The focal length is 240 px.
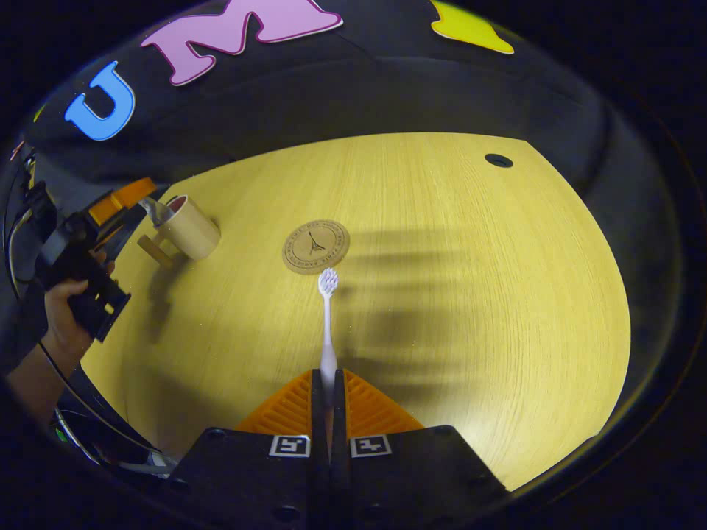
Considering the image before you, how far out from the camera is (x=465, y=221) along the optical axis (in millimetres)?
288

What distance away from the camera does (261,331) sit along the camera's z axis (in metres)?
0.25

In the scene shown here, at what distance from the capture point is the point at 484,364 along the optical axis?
0.597 feet

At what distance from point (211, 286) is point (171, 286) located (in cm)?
10.8

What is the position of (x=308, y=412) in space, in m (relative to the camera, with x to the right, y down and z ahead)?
(-0.018, 0.078, 0.089)

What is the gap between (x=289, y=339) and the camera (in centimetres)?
23.6

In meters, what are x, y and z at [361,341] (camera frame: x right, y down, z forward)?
(0.010, 0.084, 0.223)

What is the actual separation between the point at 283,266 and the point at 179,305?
192 millimetres

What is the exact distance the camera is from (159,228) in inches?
10.46

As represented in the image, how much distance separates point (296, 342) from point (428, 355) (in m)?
0.14

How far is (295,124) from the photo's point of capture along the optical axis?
0.45 m

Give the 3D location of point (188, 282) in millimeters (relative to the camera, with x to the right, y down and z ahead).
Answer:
(-267, 31, 321)

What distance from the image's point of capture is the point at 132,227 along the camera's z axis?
0.66 meters

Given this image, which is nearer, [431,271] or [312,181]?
[431,271]

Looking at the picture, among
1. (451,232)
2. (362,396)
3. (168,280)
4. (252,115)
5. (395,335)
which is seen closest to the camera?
(362,396)

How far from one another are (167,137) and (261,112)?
294mm

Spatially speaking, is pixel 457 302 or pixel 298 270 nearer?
pixel 457 302

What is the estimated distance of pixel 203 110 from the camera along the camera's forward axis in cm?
34.8

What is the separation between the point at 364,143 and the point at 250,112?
0.900ft

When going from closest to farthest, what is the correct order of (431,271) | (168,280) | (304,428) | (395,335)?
(304,428), (395,335), (431,271), (168,280)

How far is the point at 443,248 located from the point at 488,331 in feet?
0.40

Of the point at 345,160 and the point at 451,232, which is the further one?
the point at 345,160

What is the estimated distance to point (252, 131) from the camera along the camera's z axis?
45.3cm
